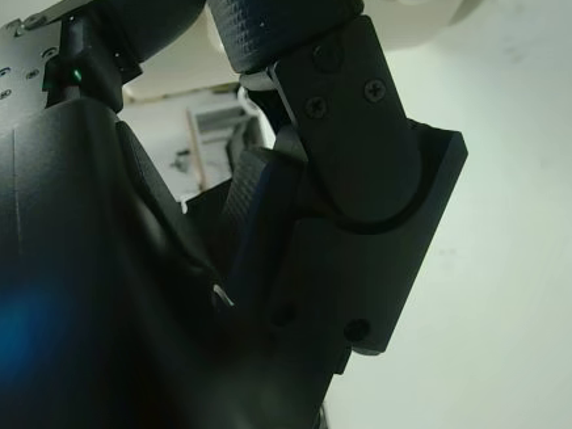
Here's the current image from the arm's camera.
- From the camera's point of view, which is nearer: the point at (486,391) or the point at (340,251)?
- the point at (340,251)
